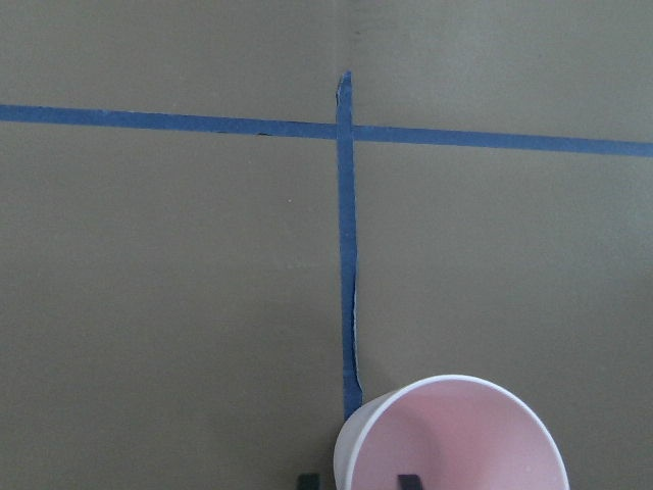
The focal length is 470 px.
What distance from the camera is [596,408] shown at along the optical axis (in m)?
0.254

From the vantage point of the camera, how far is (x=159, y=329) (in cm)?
23.6

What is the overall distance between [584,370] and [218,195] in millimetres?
221

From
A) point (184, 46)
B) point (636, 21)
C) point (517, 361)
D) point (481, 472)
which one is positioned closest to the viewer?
point (481, 472)

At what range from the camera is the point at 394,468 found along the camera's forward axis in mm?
238

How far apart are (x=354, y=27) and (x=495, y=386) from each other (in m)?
0.225

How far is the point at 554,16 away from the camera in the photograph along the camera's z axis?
0.319 m

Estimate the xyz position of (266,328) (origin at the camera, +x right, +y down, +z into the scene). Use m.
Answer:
(-0.031, 0.041, 0.243)

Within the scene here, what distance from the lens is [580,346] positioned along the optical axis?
26.2 cm

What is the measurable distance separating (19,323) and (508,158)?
0.279 m

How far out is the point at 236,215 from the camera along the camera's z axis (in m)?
0.255

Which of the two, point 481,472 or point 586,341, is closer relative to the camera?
point 481,472

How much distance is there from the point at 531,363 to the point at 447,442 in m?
0.064

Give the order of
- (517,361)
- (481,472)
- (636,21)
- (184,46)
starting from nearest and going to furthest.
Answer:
(481,472)
(517,361)
(184,46)
(636,21)

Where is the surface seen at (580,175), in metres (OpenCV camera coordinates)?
(0.154, -0.044, 0.289)

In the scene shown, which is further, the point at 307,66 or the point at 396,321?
the point at 307,66

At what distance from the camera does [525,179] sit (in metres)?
0.284

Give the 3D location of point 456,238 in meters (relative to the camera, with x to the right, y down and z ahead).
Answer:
(0.073, -0.005, 0.268)

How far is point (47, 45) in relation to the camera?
0.875 ft

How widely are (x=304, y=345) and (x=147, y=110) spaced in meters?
0.155

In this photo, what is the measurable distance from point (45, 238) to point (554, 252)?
0.906ft

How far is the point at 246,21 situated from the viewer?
287 millimetres

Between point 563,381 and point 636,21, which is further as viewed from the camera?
point 636,21
